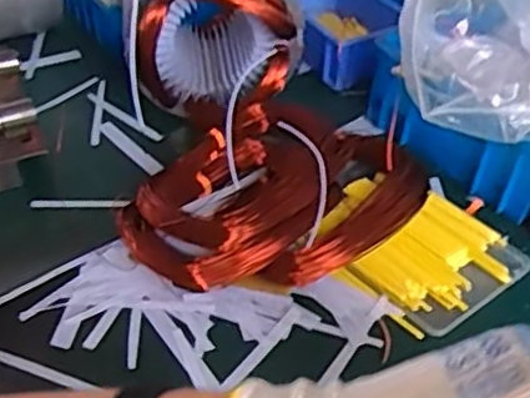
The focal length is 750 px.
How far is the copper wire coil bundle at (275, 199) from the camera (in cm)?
61.1
